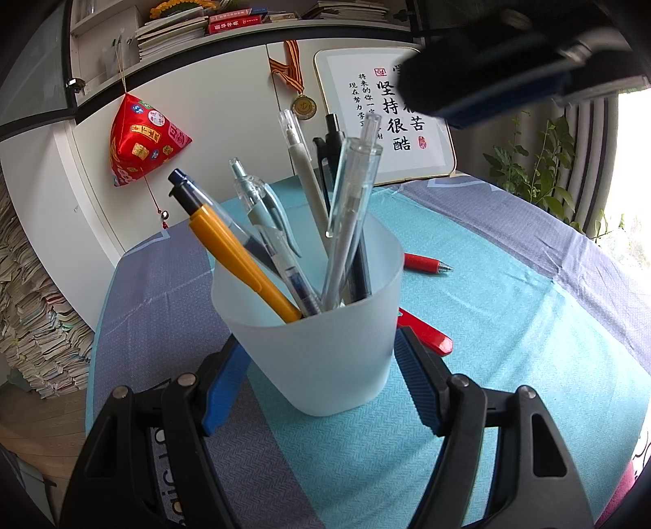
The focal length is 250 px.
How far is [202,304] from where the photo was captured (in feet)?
0.687

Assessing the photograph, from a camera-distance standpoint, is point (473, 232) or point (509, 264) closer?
point (509, 264)

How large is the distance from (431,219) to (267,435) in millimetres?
257

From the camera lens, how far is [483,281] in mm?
181

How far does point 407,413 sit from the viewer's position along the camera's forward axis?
0.385 feet

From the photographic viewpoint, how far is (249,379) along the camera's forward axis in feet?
0.487

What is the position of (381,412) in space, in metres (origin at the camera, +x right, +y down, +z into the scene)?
(0.031, 0.083, 0.121)

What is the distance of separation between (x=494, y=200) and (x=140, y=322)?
456mm

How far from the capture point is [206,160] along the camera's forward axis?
1.649 feet

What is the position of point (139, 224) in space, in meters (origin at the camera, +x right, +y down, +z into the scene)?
(-0.471, -0.103, 0.494)

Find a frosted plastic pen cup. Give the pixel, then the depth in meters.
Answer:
(326,346), 0.079 meters

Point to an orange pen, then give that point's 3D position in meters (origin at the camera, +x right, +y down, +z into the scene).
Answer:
(240,261), at (-0.033, -0.002, 0.093)

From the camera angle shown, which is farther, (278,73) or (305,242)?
(278,73)

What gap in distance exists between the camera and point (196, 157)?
486 mm

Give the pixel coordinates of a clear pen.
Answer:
(350, 212)

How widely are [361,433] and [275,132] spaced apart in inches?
24.45

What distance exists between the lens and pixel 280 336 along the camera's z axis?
7.2 cm

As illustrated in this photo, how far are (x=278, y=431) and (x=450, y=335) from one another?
0.126 metres

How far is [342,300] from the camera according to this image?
0.109 meters

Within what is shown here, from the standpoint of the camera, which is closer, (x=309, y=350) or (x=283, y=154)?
(x=309, y=350)
